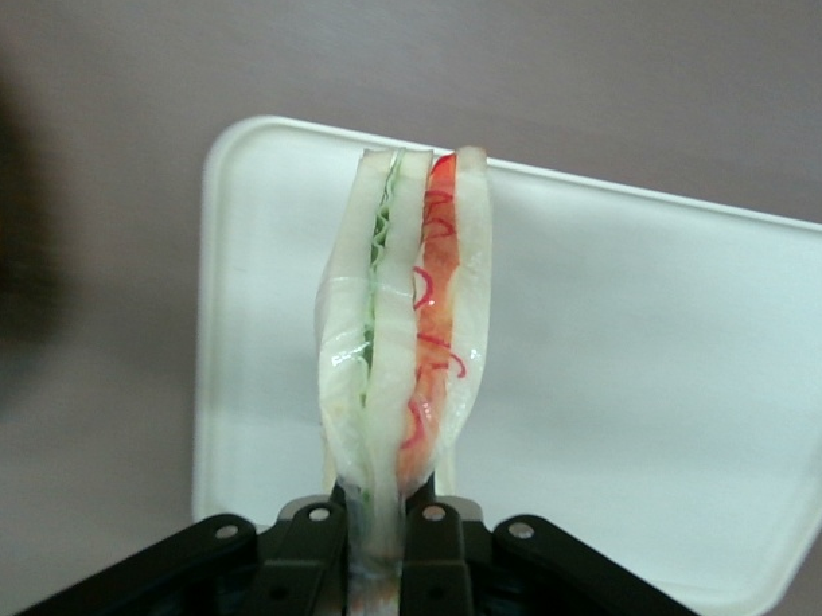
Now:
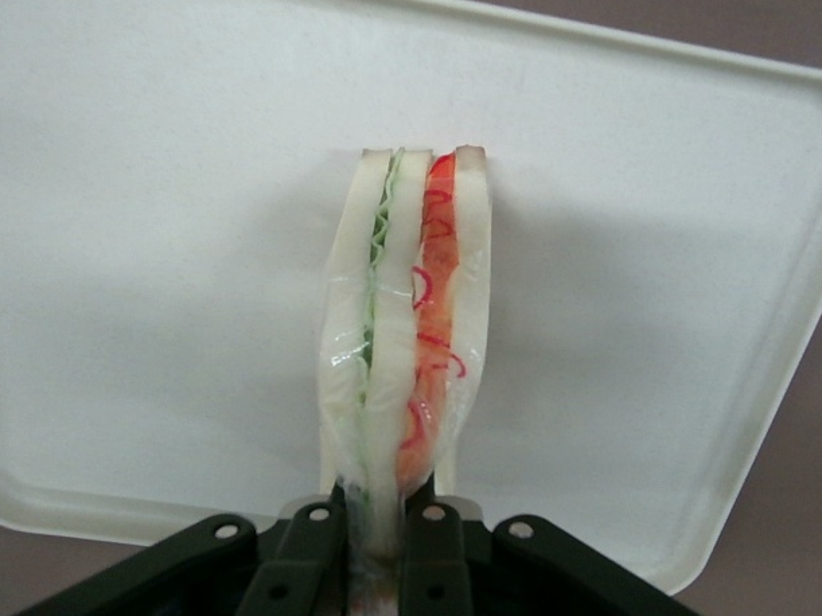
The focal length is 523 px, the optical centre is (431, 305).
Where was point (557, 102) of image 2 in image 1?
[698, 251]
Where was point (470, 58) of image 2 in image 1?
[637, 219]
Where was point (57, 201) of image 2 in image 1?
[310, 311]
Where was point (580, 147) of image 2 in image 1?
[711, 282]
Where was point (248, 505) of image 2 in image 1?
hidden
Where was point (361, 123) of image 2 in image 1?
[550, 262]
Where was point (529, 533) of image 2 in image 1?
on the gripper
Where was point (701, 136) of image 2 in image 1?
[803, 276]
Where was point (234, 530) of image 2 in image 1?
on the gripper
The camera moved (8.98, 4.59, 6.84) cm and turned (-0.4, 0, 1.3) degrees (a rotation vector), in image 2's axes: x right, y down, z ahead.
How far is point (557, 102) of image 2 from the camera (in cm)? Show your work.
In image 1: (698, 251)
Lens distortion: small
Without the rotation = (698, 251) rotated by (0.4, 0, -1.3) degrees = (697, 241)
Shift in x = 697 - 557 = 140 px
Pixels from centre = 697 - 431 = 266 px
Depth = (focal length * move right - pixels from centre * move ahead) / shift = (523 * 8.98 - 266 * 6.84) / 140 = (4696.54 - 1819.44) / 140 = 2877.1 / 140 = 20.6 cm
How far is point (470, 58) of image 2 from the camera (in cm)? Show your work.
In image 1: (637, 219)
Lens distortion: small
Without the rotation = (637, 219) rotated by (0.4, 0, -1.3) degrees = (635, 211)
Shift in x = 635 - 470 = 165 px
Pixels from centre = 635 - 431 = 204 px
Depth = (focal length * move right - pixels from centre * move ahead) / shift = (523 * 8.98 - 204 * 6.84) / 165 = (4696.54 - 1395.36) / 165 = 3301.18 / 165 = 20.0 cm
